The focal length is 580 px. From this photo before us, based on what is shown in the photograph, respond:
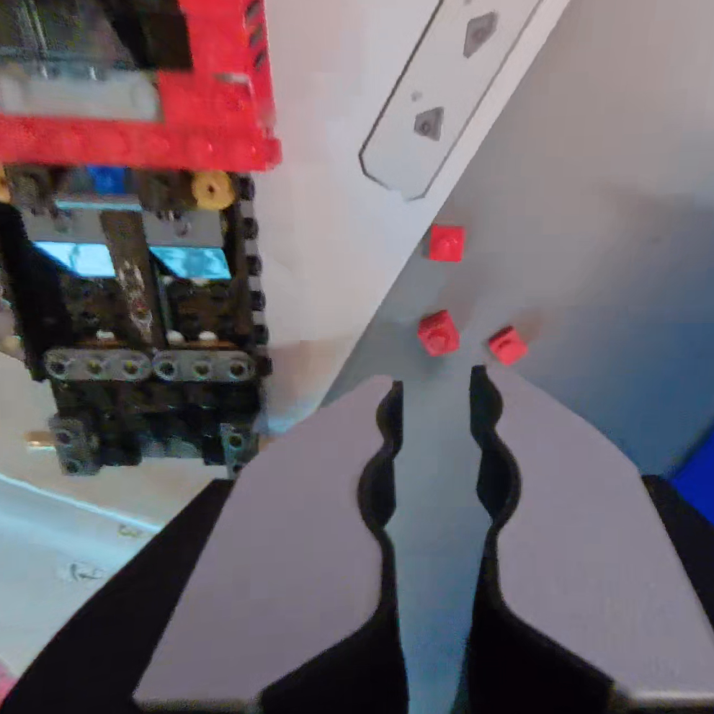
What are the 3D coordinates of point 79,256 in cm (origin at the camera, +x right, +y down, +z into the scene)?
(-6.0, -2.1, 14.5)

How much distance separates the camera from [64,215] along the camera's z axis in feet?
0.443

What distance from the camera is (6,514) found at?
0.188m

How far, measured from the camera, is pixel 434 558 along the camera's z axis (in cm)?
18.8

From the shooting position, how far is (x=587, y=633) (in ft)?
0.205

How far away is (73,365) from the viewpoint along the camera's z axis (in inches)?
5.89

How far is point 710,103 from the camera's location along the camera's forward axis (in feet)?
0.414

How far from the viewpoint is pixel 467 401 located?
6.40 inches

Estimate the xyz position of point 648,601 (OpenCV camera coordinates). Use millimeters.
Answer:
(37, 31, 65)

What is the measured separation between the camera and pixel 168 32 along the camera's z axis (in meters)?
0.109

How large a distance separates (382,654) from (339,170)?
0.345ft

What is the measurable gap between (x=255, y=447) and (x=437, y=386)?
5.1cm

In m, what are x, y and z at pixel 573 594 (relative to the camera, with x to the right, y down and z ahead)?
(0.028, 0.031, 0.068)

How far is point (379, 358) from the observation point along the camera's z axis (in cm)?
15.9

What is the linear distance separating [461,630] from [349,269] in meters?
0.141
